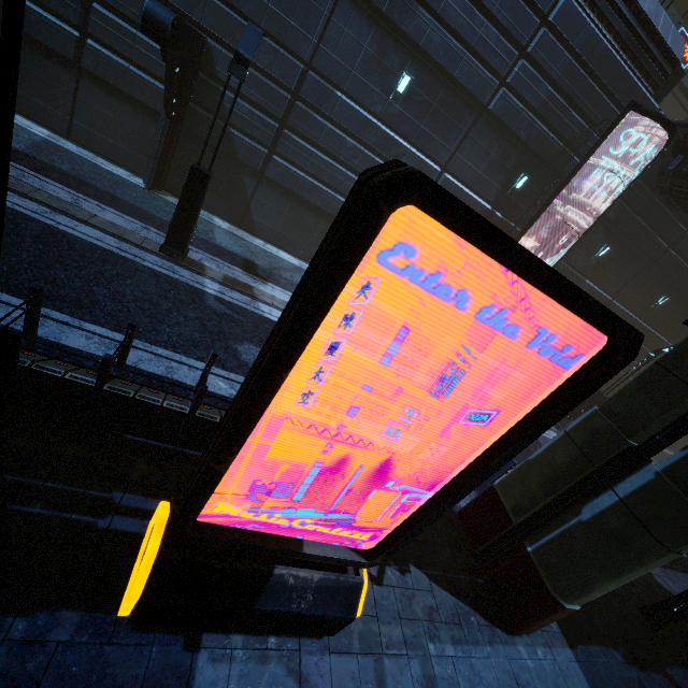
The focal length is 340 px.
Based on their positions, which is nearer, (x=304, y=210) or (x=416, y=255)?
(x=304, y=210)

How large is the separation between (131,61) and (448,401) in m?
14.9

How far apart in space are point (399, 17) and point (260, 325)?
34.7 feet

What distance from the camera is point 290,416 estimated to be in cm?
716

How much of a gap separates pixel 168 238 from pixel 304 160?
622 centimetres

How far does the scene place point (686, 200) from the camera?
45.6ft

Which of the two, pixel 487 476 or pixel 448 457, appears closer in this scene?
pixel 487 476

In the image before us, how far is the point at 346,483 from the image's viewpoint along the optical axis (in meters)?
6.37

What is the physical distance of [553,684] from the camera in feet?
18.5

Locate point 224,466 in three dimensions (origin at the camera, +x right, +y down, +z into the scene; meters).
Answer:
(-0.95, 0.96, 2.71)

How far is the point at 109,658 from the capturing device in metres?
3.29

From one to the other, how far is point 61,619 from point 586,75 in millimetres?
18872

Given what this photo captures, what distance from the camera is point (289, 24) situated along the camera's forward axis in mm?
10688

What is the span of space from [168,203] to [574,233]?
1718 cm

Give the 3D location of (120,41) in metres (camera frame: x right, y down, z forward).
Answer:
(-6.69, -9.07, 10.31)

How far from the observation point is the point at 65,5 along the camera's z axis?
9.77m

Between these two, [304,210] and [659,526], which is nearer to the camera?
[659,526]

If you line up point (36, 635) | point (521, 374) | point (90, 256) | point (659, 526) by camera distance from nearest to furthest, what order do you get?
1. point (36, 635)
2. point (659, 526)
3. point (90, 256)
4. point (521, 374)

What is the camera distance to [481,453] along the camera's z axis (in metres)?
3.38

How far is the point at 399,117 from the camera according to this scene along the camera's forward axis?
12.4m

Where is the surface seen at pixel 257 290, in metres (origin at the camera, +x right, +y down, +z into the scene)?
(-2.66, -1.64, 10.59)

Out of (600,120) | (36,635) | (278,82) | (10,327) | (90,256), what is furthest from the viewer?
(600,120)

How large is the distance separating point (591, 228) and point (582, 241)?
0.63 meters
